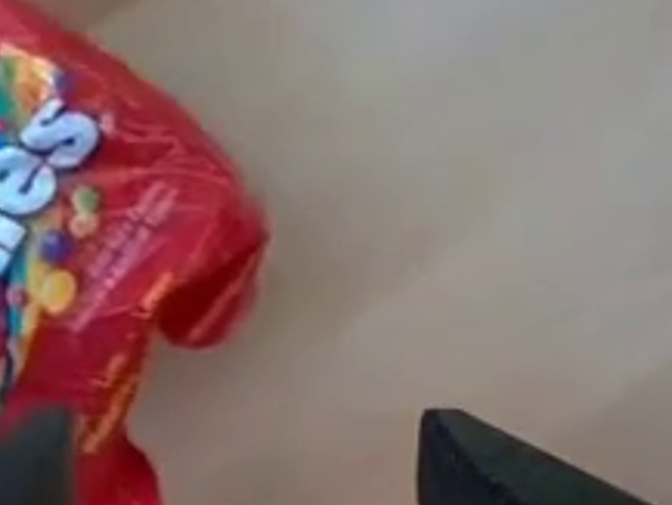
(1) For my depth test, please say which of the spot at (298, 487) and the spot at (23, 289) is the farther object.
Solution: The spot at (298, 487).
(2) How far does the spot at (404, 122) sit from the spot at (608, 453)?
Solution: 8.2 cm.
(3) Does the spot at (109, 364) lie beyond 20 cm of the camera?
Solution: No.
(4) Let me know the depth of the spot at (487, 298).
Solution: 18.7 cm.
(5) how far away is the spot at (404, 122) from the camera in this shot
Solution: 17.2 cm.
